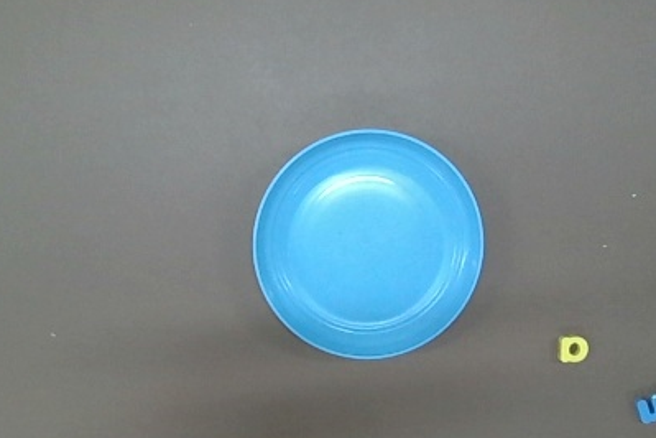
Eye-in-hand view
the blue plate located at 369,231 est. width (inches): 7.7
